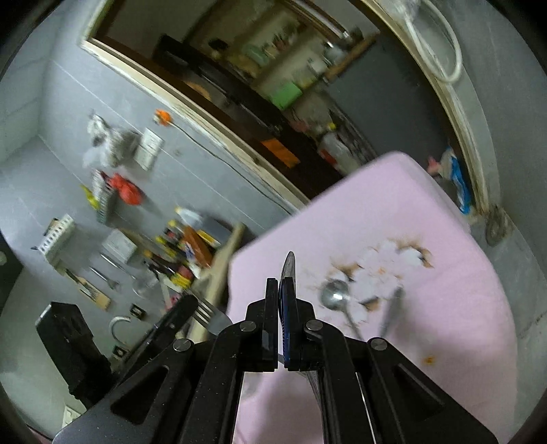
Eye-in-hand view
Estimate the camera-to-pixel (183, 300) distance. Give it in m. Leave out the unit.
0.177

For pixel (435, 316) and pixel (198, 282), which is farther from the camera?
pixel (198, 282)

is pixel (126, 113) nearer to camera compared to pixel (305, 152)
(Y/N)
Y.

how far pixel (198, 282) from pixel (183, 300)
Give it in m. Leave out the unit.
0.729

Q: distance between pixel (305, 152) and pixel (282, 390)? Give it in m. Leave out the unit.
1.418

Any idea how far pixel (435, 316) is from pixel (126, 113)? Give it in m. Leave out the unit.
1.010

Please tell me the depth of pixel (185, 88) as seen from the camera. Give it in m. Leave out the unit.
0.609

